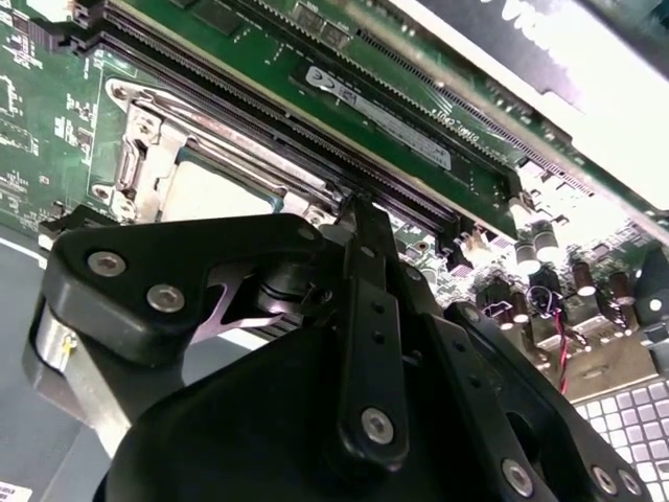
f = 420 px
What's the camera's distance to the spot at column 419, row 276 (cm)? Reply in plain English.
Roughly 13.0 cm.

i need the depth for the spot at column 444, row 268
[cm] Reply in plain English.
The camera is 18.0 cm from the spot at column 444, row 268.

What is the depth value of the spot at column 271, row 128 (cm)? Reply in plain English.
It's roughly 13.9 cm from the lens.

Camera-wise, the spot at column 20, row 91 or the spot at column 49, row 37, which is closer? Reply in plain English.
That's the spot at column 49, row 37.

